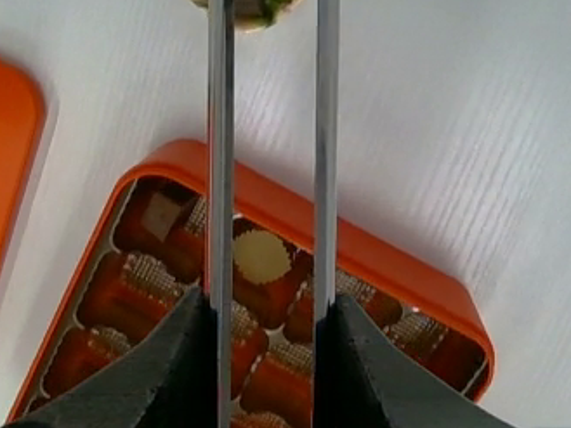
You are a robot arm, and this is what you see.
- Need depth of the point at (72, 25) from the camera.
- Around 32.0 centimetres
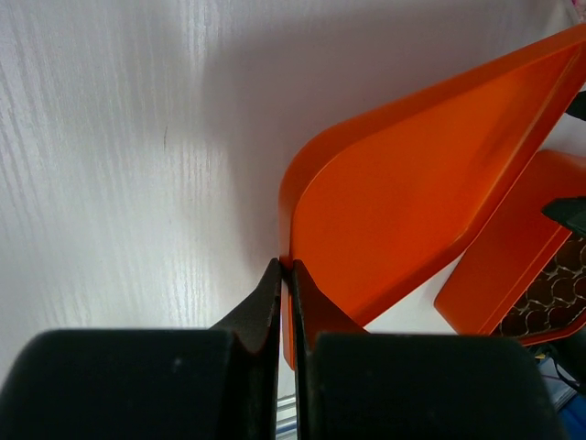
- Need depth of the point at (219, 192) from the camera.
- Around 19.9 centimetres
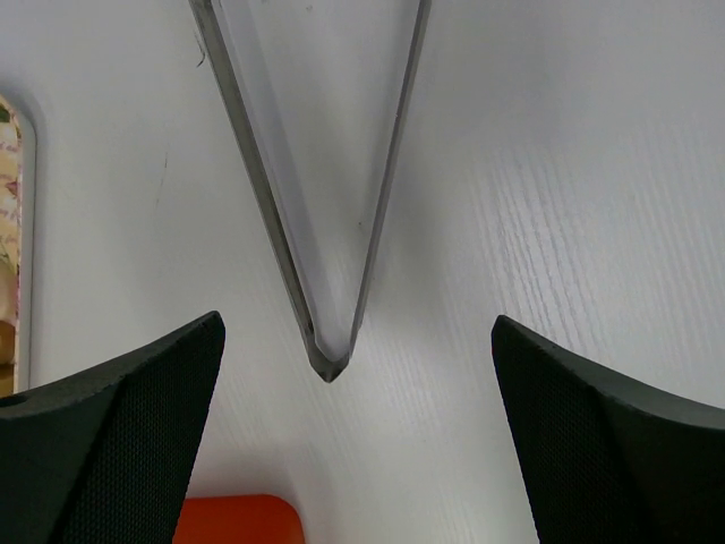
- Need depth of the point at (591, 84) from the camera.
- Around 20.8 centimetres
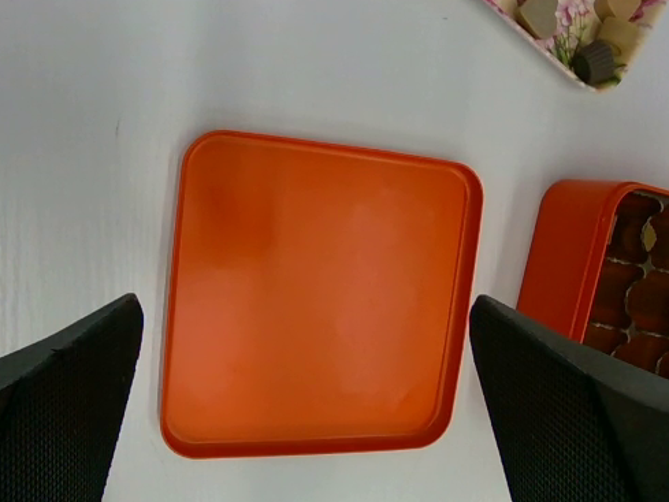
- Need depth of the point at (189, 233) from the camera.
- Around 29.1 centimetres
